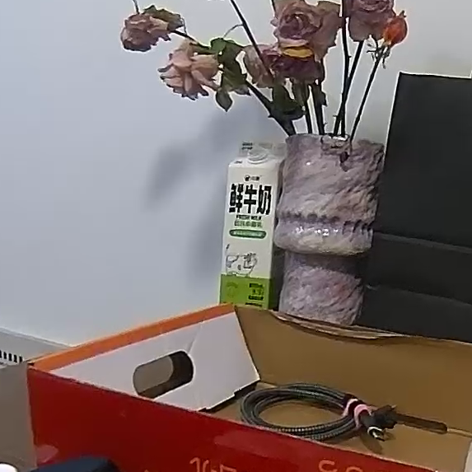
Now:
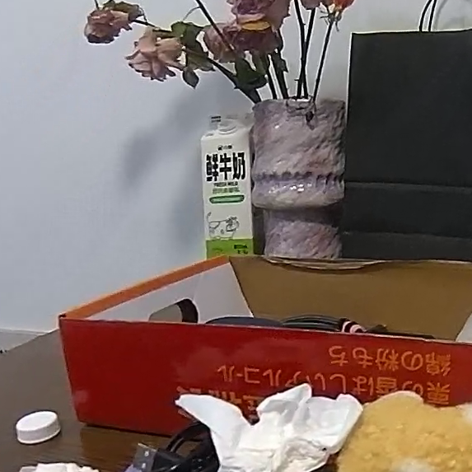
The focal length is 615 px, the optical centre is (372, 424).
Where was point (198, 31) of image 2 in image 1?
[238, 50]
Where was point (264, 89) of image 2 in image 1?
[299, 121]
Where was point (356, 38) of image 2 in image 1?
[403, 78]
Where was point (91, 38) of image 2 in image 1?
[127, 44]
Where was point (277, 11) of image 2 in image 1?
[322, 39]
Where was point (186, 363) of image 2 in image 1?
[156, 447]
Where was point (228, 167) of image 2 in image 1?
[253, 200]
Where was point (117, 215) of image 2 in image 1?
[136, 232]
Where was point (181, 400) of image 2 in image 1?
out of view
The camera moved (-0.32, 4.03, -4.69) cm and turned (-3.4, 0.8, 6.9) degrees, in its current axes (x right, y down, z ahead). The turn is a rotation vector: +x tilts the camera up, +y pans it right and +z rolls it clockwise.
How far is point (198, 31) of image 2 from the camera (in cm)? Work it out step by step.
Same point in image 1: (238, 50)
Lens distortion: too large to triangulate
Depth by eye ≈ 70.0 cm
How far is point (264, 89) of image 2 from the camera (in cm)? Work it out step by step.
Same point in image 1: (299, 121)
Lens distortion: too large to triangulate
Depth by eye ≈ 74.4 cm
